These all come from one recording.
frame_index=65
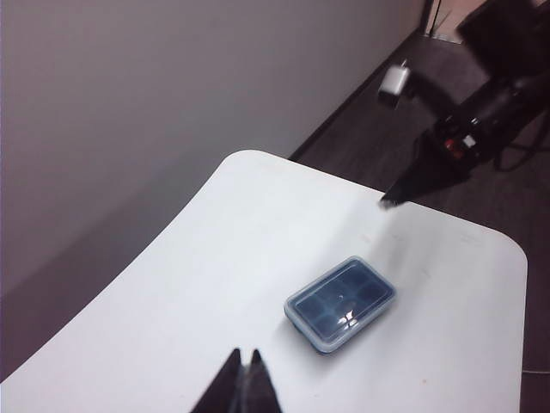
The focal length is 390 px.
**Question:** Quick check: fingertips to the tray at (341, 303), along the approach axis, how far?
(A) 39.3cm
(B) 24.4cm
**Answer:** (B)

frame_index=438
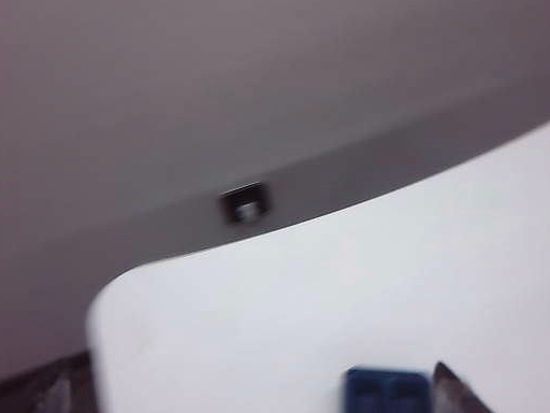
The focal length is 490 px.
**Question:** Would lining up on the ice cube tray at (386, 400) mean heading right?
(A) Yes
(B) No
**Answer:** (A)

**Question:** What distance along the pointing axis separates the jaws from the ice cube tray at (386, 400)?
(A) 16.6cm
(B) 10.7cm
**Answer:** (A)

